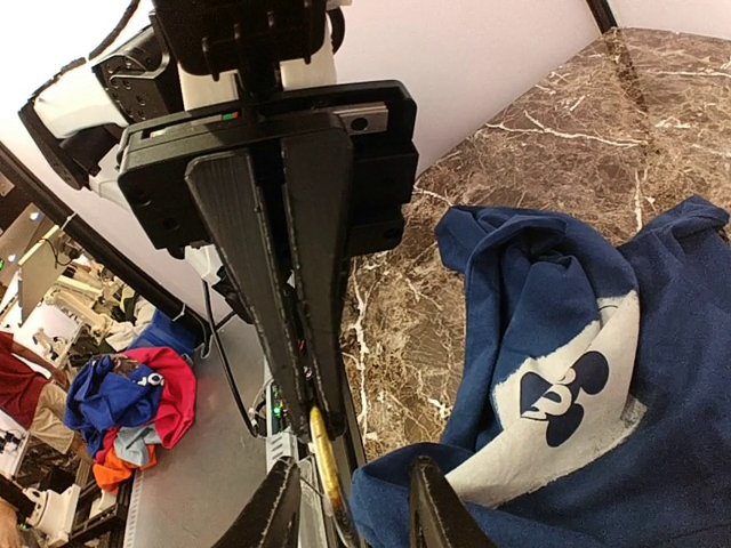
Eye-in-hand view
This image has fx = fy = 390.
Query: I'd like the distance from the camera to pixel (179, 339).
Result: 27.7 inches
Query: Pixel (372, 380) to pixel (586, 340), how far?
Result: 8.8 inches
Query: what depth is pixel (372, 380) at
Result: 15.3 inches
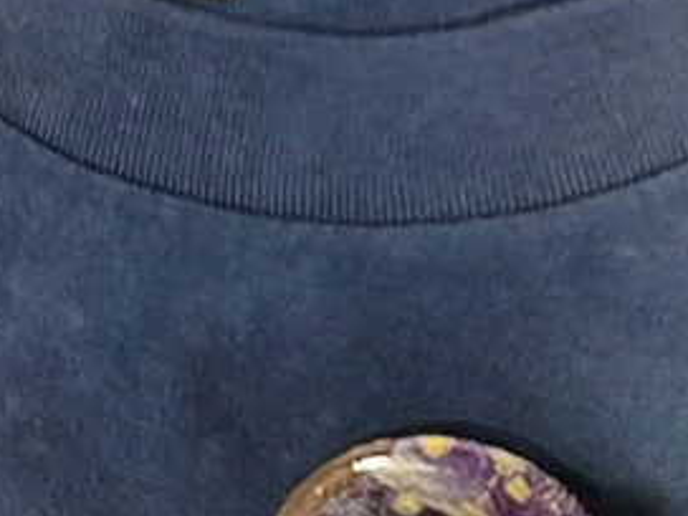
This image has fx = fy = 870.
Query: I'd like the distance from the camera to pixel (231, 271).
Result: 4.0 inches
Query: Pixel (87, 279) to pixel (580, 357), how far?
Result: 2.4 inches
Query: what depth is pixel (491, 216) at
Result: 3.8 inches
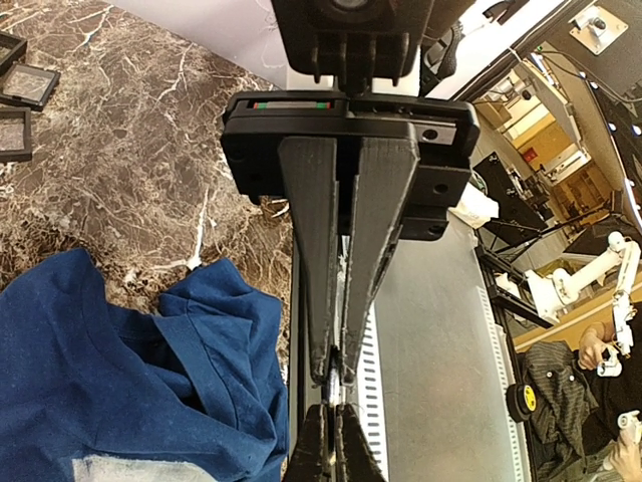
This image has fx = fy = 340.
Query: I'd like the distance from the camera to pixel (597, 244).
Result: 82.5 inches
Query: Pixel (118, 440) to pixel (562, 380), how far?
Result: 33.8 inches
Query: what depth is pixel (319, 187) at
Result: 4.3 inches
